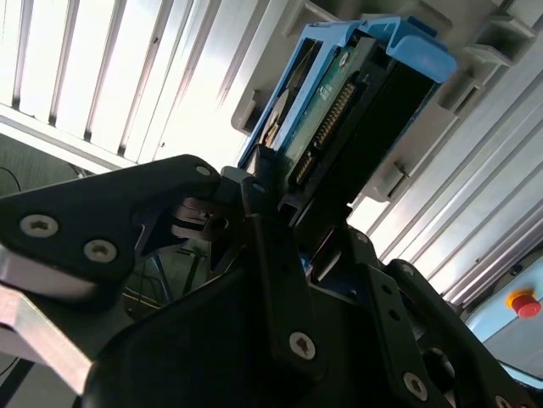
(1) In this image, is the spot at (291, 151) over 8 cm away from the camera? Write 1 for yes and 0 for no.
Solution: 1
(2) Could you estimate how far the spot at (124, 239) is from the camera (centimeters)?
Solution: 7.4
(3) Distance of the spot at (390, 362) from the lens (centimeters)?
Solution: 7.2
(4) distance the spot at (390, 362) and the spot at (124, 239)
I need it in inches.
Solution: 2.5
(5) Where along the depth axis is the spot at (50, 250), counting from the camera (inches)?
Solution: 2.5
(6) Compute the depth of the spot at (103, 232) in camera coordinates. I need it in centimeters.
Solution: 7.3
